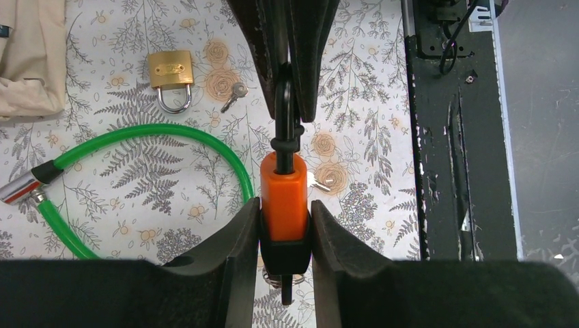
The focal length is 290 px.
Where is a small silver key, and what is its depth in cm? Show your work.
Location: (239, 89)
Edge pixels: (223, 106), (244, 84)
Size in pixels = √((244 − 223)² + (106 − 84)²) = 30 px
True size ≈ 3.7 cm
Depth = focal length × true size / size in pixels = 290 × 3.7 / 30 = 35.8 cm
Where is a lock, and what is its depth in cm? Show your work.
Location: (169, 63)
Edge pixels: (151, 84), (193, 80)
Size in pixels = √((193 − 151)² + (84 − 80)²) = 42 px
True size ≈ 4.7 cm
Depth = focal length × true size / size in pixels = 290 × 4.7 / 42 = 32.5 cm
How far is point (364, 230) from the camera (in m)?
0.36
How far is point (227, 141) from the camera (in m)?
0.35
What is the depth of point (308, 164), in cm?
35.6
